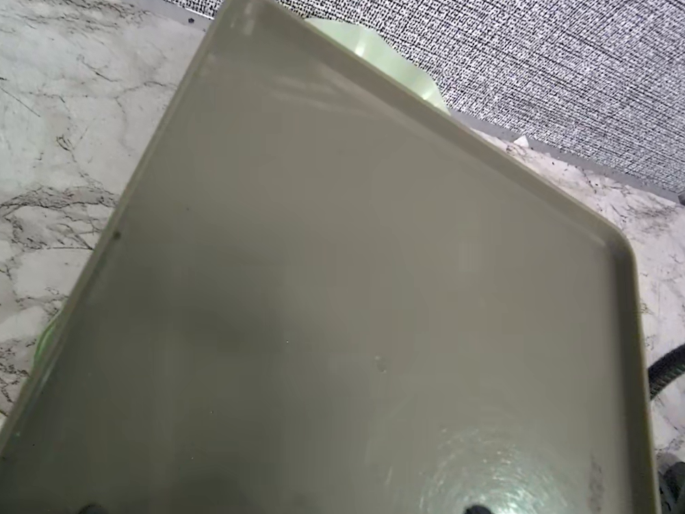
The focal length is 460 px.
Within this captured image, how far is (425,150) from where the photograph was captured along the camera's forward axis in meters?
0.186

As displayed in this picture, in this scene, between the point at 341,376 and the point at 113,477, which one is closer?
the point at 113,477

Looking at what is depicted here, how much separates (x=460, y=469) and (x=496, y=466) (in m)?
0.015

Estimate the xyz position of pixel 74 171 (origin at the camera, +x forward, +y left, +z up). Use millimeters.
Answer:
(304, 193, 58)

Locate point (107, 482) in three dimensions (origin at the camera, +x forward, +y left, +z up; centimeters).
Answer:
(8.9, 4.9, -4.4)

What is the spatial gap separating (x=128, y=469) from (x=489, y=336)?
0.415 feet

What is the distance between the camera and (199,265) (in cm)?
11.9

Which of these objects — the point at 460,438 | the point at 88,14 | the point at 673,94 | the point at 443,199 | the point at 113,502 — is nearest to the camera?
the point at 113,502

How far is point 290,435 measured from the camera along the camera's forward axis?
0.117 m

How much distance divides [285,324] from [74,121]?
0.286 m

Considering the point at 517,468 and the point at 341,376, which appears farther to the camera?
the point at 517,468

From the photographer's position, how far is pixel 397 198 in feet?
0.556

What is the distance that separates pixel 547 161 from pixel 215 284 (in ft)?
1.949

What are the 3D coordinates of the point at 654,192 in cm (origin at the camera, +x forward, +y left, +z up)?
(78.1, -46.1, 9.1)

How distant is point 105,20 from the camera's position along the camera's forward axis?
0.356 metres

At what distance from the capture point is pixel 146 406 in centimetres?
9.9

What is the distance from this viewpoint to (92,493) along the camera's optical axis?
0.086m

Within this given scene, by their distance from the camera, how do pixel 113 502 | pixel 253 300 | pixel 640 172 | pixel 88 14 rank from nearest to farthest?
pixel 113 502 < pixel 253 300 < pixel 88 14 < pixel 640 172

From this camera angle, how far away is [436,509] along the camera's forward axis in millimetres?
139

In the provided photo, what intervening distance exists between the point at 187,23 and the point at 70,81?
0.134 m

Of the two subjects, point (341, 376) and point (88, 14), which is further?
point (88, 14)

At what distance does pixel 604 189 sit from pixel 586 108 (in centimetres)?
11.0

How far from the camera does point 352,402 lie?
13.2 cm
